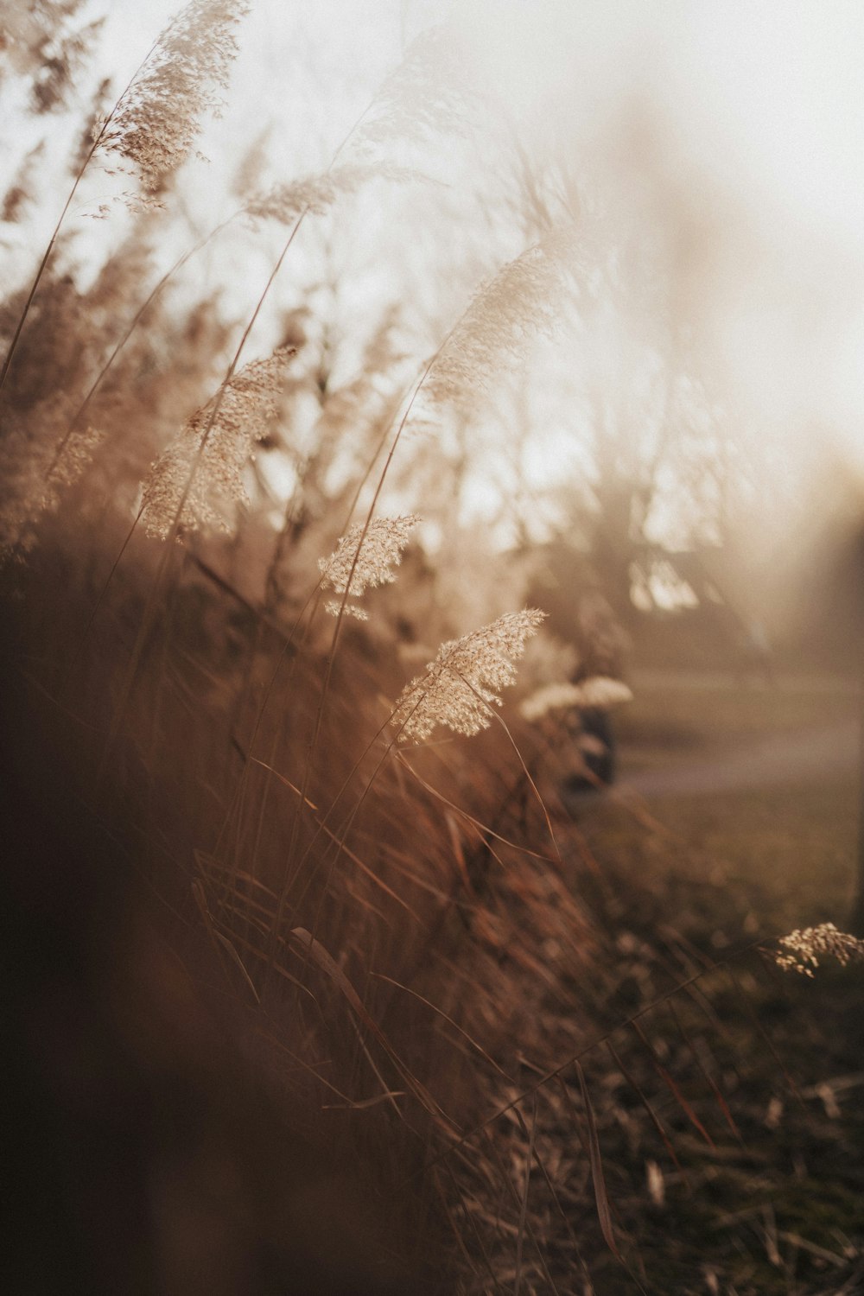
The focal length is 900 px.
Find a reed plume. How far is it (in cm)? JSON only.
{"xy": [214, 453], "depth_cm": 96.9}
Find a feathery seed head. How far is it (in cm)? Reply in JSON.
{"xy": [500, 323], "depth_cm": 98.7}
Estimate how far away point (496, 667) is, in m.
0.898
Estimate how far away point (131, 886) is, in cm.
96.3
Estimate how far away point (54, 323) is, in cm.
129.0
